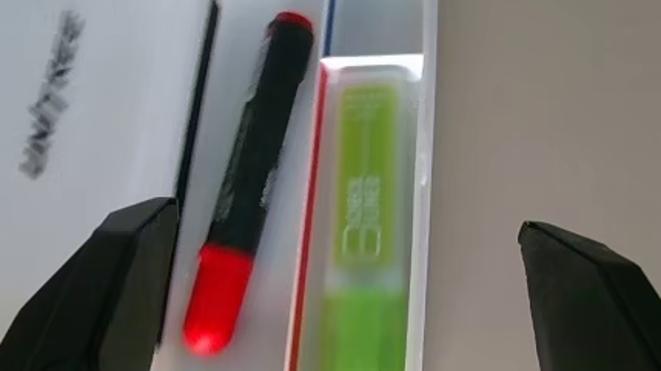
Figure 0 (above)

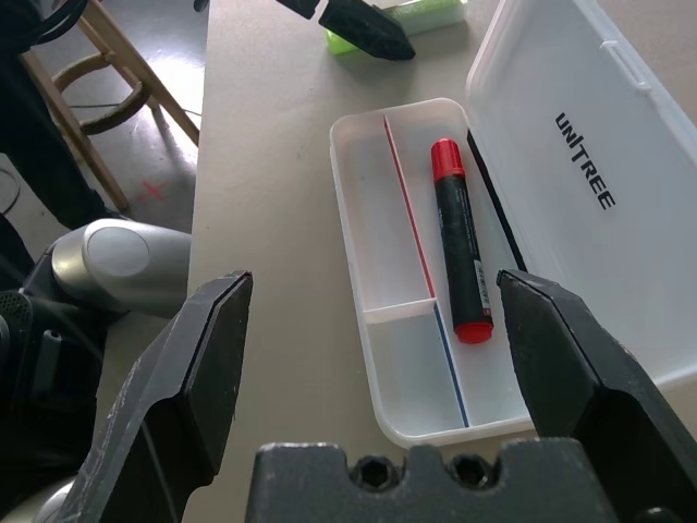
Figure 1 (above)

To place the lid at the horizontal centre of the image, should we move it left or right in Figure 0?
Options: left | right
right

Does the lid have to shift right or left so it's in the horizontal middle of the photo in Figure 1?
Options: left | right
left

